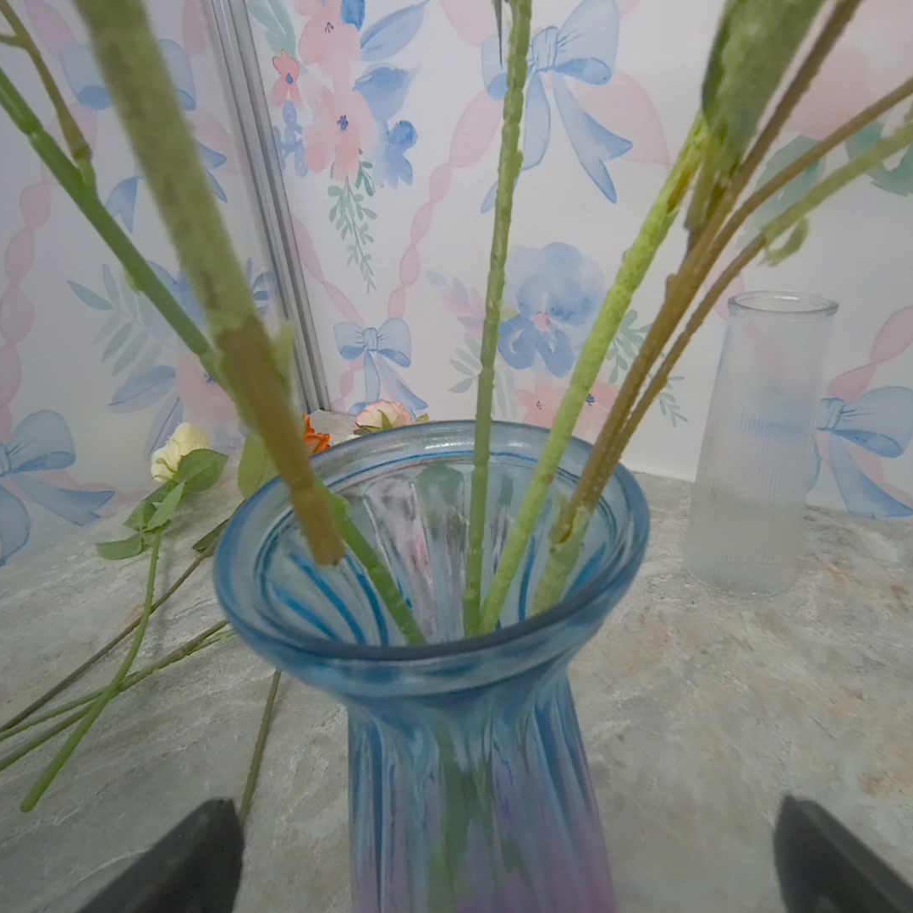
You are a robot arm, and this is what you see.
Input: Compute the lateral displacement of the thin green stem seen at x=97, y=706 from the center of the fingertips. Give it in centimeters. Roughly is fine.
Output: left by 27 cm
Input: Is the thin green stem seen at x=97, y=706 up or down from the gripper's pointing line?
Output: down
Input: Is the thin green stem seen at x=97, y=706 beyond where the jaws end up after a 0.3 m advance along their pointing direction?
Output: no
